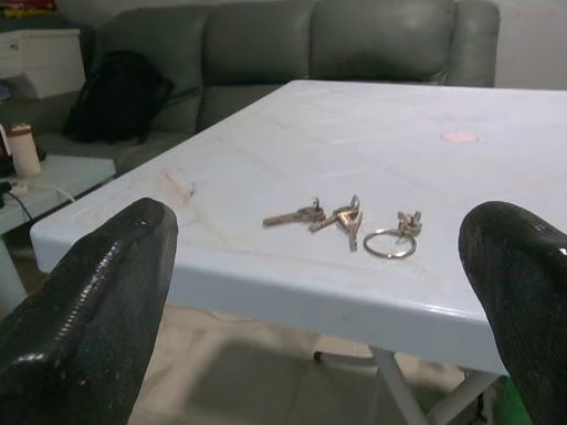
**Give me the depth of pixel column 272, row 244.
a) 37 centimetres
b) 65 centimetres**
a

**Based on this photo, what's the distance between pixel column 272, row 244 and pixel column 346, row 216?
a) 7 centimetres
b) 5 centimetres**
a

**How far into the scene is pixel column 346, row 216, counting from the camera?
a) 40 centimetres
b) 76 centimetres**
a

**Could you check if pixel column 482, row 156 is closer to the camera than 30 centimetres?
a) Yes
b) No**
b

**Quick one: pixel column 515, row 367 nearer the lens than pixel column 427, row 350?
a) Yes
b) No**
a

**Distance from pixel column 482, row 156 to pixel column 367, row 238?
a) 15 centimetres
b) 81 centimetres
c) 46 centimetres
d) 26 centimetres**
d

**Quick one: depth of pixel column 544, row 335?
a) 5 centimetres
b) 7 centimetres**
b

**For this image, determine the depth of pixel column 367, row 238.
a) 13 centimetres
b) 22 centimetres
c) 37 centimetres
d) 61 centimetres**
c

